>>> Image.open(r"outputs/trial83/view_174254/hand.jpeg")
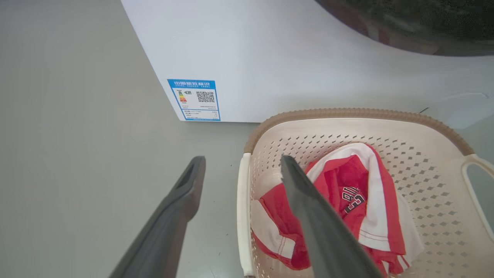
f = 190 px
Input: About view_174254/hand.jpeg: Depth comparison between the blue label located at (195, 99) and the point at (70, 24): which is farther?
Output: point at (70, 24)
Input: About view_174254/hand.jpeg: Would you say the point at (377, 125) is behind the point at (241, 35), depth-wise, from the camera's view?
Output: Yes.
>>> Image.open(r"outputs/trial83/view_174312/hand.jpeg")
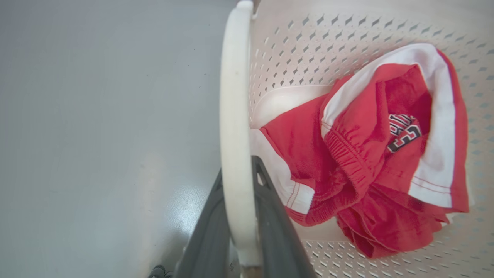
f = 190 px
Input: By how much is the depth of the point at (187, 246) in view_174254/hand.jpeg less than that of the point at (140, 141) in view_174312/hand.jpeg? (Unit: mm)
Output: 67
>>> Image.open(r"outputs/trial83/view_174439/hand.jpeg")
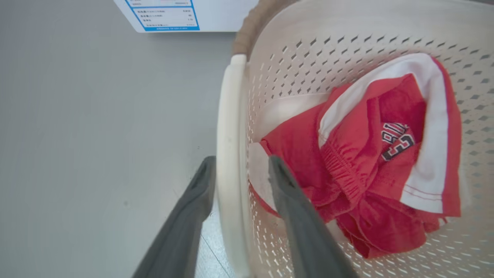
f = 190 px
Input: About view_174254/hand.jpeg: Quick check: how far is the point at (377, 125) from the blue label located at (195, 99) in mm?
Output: 269
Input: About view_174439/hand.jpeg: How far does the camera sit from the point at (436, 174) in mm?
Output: 155
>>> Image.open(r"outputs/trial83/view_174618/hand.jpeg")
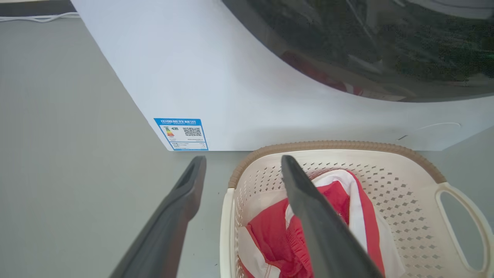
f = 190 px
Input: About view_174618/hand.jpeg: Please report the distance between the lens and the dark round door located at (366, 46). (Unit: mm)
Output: 147
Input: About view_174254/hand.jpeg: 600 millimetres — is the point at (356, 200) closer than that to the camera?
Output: Yes.
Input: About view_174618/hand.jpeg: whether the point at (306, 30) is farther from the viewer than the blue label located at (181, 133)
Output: No.
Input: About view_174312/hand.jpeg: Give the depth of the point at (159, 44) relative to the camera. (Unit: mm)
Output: 377
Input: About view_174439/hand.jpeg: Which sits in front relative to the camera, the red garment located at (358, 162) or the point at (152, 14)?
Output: red garment located at (358, 162)
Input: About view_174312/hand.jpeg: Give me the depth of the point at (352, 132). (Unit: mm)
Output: 163
